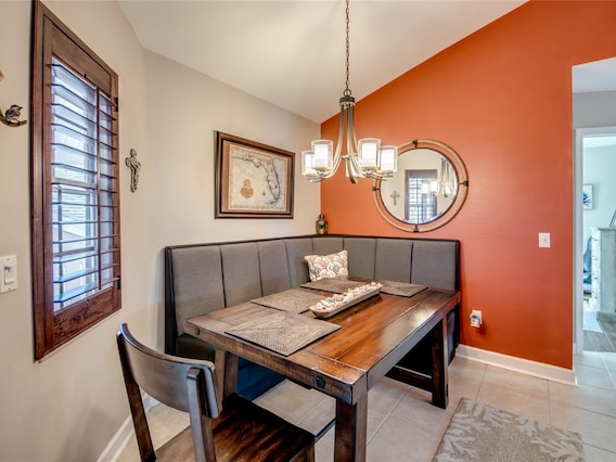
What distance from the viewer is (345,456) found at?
1220 millimetres

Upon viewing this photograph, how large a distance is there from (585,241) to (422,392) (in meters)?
5.14

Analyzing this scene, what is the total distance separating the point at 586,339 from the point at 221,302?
376cm

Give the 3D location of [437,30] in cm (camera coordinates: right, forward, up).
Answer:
(110, 265, 171)

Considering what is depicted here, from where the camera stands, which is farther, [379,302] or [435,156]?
[435,156]

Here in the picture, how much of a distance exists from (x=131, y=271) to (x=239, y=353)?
3.30ft

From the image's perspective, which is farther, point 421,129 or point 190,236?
point 421,129

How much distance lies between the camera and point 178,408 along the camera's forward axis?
829mm

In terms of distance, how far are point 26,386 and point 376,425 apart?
1850 mm

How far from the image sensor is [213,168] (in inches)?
101

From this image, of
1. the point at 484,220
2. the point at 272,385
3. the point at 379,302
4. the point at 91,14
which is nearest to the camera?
the point at 91,14

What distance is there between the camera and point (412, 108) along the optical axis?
10.4 ft

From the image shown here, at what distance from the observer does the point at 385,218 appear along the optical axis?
3346mm

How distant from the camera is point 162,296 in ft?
7.27

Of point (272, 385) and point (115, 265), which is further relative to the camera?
point (272, 385)

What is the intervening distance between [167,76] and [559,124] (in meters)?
3.03

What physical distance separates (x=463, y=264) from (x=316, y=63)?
89.5 inches

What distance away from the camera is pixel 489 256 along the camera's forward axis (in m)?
2.79

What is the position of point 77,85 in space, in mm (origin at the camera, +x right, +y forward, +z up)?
(-1073, 1381, 678)

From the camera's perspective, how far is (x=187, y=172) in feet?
7.74

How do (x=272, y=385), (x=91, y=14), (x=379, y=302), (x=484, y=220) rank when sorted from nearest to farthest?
(x=91, y=14) → (x=379, y=302) → (x=272, y=385) → (x=484, y=220)

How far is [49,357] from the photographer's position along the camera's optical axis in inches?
45.8

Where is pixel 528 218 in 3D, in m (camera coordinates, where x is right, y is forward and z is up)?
(1.82, 2.61, 0.10)
